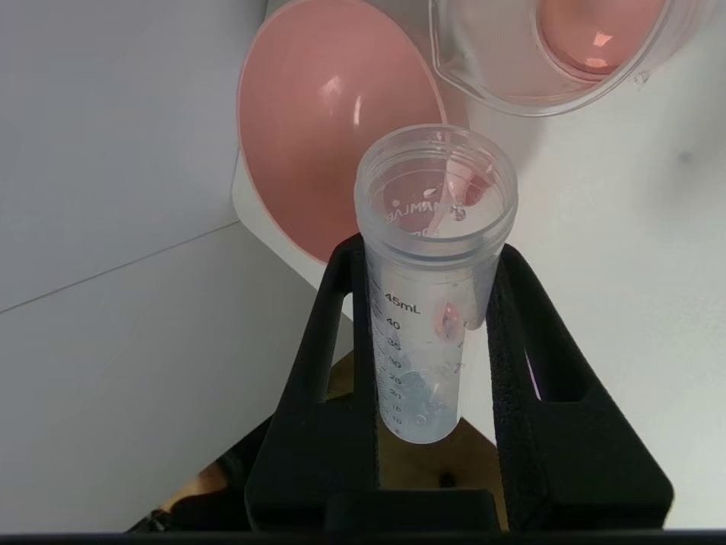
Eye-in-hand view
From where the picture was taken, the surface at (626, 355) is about 11 inches away.
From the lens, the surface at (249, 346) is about 26 inches away.
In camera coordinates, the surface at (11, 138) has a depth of 11 inches.
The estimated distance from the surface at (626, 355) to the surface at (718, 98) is 6 inches.
